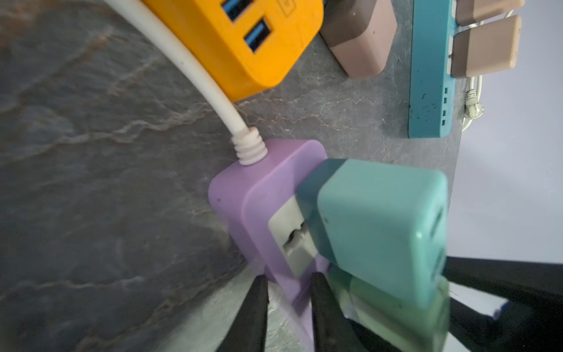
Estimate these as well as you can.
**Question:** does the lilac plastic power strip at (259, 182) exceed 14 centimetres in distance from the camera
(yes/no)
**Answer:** no

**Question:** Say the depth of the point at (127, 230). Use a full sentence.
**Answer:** The point at (127, 230) has a depth from the camera of 7.2 centimetres.

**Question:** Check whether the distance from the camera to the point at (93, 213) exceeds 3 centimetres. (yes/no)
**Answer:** yes

